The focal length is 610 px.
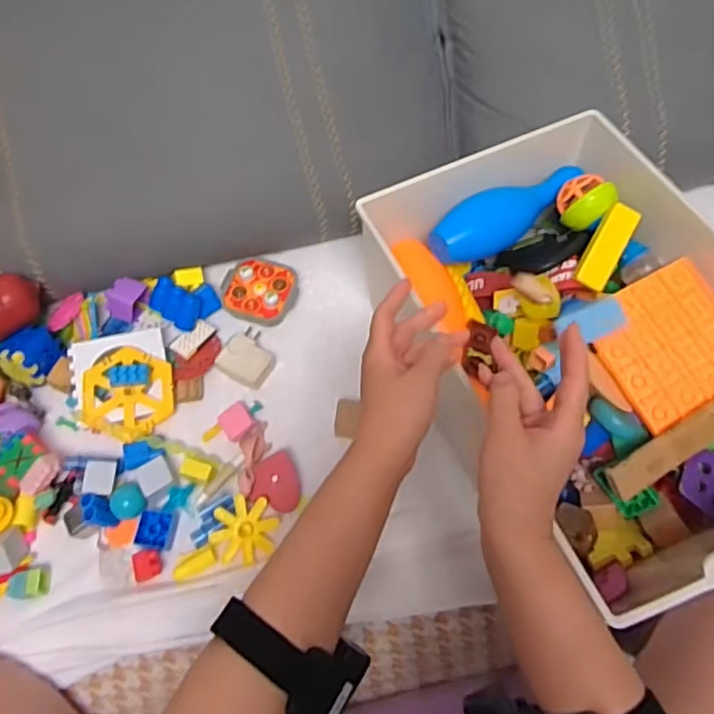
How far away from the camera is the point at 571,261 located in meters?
0.630

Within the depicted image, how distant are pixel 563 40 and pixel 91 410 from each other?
0.688m

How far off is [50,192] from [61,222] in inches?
1.35

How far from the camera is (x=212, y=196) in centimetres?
71.8

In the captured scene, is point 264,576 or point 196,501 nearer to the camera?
point 264,576

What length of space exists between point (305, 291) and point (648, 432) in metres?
0.392

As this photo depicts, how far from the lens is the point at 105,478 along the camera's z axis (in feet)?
2.008

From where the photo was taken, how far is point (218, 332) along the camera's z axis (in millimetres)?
700

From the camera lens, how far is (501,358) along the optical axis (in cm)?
45.0

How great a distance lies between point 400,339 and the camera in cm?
48.2

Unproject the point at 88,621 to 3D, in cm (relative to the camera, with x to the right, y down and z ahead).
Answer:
(-25.0, 23.8, 59.9)

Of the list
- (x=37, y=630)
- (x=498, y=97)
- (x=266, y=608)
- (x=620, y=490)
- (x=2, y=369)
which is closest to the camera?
(x=266, y=608)

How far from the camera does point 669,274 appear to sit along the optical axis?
0.585m

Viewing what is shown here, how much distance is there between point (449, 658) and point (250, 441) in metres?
0.270

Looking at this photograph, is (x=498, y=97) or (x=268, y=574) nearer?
(x=268, y=574)

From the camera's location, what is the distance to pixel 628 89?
674 millimetres

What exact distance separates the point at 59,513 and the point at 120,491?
0.220 ft

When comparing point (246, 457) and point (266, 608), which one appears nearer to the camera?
point (266, 608)

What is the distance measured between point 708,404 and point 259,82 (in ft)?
1.896

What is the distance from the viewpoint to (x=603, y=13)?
66.2 cm

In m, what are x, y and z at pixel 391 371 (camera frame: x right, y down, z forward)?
(0.024, 0.007, 0.433)

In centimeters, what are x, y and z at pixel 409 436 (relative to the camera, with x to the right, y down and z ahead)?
(3.4, 4.9, 41.2)

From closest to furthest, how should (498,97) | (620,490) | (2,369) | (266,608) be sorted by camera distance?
1. (266,608)
2. (620,490)
3. (2,369)
4. (498,97)
